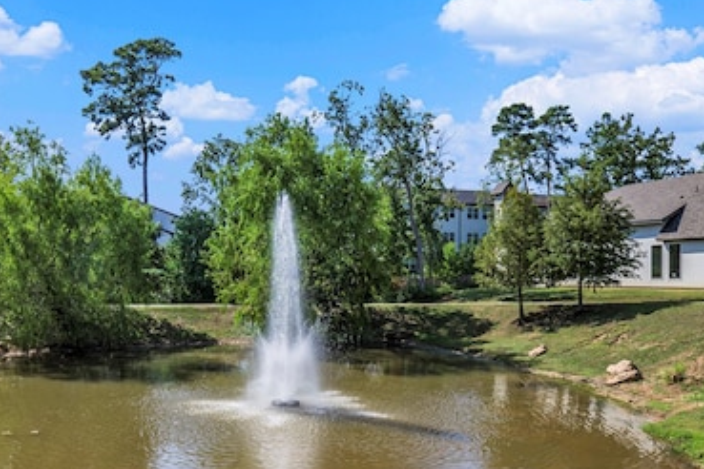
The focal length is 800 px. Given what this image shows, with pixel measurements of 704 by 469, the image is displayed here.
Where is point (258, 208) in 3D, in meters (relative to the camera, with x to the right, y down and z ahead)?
(-4.30, -1.16, 36.33)

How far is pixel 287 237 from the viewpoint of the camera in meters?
36.1

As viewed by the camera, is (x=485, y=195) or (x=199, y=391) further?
(x=485, y=195)

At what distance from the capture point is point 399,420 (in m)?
21.4

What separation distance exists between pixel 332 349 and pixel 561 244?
11.8m

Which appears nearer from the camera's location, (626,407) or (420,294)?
(626,407)

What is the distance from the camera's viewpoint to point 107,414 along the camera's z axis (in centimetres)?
2162

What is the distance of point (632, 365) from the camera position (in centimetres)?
2820

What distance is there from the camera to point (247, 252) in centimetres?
3626

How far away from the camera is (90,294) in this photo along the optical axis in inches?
1352

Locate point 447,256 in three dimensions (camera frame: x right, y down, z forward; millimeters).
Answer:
(8711, 2094, 74583)

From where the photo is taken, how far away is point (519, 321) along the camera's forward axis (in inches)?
1592

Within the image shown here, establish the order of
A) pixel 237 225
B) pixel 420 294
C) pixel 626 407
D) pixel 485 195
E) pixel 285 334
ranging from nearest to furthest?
pixel 626 407 < pixel 285 334 < pixel 237 225 < pixel 420 294 < pixel 485 195

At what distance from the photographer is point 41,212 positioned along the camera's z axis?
33580 millimetres

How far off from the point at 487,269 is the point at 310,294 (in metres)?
9.83

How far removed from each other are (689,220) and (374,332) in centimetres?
1954

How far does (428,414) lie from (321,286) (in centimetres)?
1622

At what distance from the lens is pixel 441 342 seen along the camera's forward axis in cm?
4129

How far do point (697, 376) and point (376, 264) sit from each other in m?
16.1

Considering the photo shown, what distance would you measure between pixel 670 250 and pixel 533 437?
32.3 meters

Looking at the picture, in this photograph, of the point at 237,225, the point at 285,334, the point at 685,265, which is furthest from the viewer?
the point at 685,265

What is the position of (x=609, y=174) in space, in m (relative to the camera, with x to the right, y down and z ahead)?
(23.13, -5.32, 74.74)

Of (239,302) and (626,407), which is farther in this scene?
(239,302)
